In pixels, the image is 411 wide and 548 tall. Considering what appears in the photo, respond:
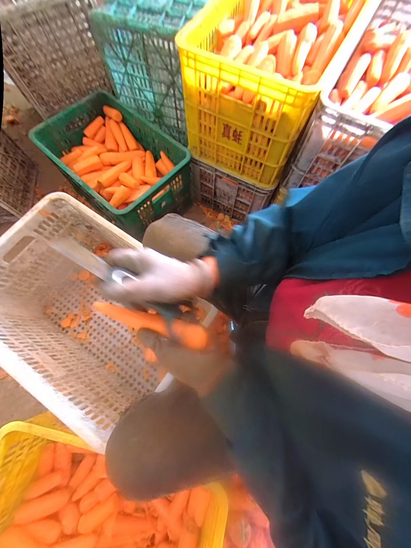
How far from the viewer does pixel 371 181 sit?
185 millimetres

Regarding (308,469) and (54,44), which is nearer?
(308,469)

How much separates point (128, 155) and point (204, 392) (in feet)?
3.178

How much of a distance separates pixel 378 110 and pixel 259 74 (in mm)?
289

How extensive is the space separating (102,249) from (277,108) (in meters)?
0.823

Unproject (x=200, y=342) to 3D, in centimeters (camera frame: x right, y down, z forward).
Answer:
(-0.7, 9.5, 28.5)

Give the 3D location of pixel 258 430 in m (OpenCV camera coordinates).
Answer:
(0.064, 0.187, 0.245)

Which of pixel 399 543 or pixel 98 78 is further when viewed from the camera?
pixel 98 78

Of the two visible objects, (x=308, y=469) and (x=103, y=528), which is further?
(x=103, y=528)

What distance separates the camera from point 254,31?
0.636m

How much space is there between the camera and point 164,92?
2.655 ft

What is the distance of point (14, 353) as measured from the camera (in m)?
0.525

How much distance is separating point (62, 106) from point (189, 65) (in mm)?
743

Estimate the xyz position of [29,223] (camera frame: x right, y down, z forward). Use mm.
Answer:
(-540, -155, 627)

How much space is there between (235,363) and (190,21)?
3.504 feet

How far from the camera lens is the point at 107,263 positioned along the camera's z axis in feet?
0.855

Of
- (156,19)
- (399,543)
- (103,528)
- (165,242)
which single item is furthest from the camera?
(156,19)

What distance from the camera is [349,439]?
160 millimetres

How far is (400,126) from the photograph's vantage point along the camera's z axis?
0.167m

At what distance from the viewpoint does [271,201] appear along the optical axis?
0.777m

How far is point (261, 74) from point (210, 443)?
2.389 ft

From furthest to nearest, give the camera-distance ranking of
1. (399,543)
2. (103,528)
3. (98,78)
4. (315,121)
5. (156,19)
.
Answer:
(98,78) → (156,19) → (103,528) → (315,121) → (399,543)

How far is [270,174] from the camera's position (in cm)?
65.5
